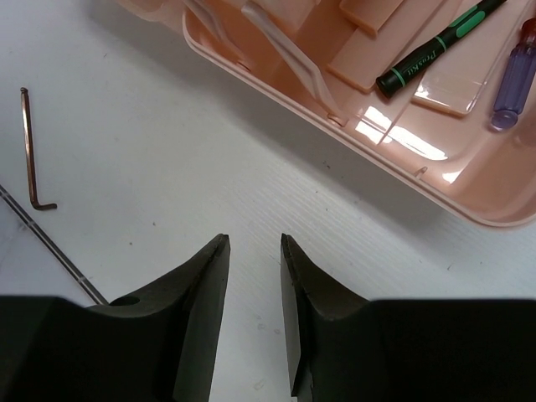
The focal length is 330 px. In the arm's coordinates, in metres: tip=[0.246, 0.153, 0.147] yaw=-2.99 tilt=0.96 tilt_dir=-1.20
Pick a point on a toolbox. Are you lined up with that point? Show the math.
Toolbox: at (276, 75)
Where the gripper would land if it went straight down: (308, 232)
Error right in the image ≈ -0.026 m
Error up in the image ≈ 0.133 m
Image right, in the arm's axes = (cos(yaw), sin(yaw)) = (cos(-2.99), sin(-2.99)) = (-0.989, -0.151)
Image up, in the arm's axes = (-sin(yaw), cos(yaw)) = (0.151, -0.989)
Move = error right × image right + error up × image up = -0.026 × (-0.989, -0.151) + 0.133 × (0.151, -0.989) = (0.046, -0.128) m
Goal = tip + move = (0.246, 0.153) + (0.046, -0.128) = (0.292, 0.025) m
Distance to move = √(0.046² + (-0.128)²) = 0.136 m
Lined up (within 0.02 m)? 0.136 ≥ 0.02, so no
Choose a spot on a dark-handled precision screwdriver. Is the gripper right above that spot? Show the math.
Dark-handled precision screwdriver: at (436, 47)
Where the gripper would land if it went straight down: (308, 232)
Error right in the image ≈ 0.096 m
Error up in the image ≈ 0.134 m
Image right, in the arm's axes = (cos(yaw), sin(yaw)) = (cos(-2.99), sin(-2.99)) = (-0.989, -0.151)
Image up, in the arm's axes = (-sin(yaw), cos(yaw)) = (0.151, -0.989)
Move = error right × image right + error up × image up = 0.096 × (-0.989, -0.151) + 0.134 × (0.151, -0.989) = (-0.075, -0.147) m
Goal = tip + move = (0.246, 0.153) + (-0.075, -0.147) = (0.171, 0.006) m
Distance to move = √((-0.075)² + (-0.147)²) = 0.165 m
Lined up (within 0.02 m)? 0.165 ≥ 0.02, so no
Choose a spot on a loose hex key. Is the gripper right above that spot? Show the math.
Loose hex key: at (29, 142)
Where the gripper would land if it went straight down: (308, 232)
Error right in the image ≈ -0.324 m
Error up in the image ≈ 0.096 m
Image right, in the arm's axes = (cos(yaw), sin(yaw)) = (cos(-2.99), sin(-2.99)) = (-0.989, -0.151)
Image up, in the arm's axes = (-sin(yaw), cos(yaw)) = (0.151, -0.989)
Move = error right × image right + error up × image up = -0.324 × (-0.989, -0.151) + 0.096 × (0.151, -0.989) = (0.335, -0.046) m
Goal = tip + move = (0.246, 0.153) + (0.335, -0.046) = (0.581, 0.107) m
Distance to move = √(0.335² + (-0.046)²) = 0.338 m
Lined up (within 0.02 m)? 0.338 ≥ 0.02, so no
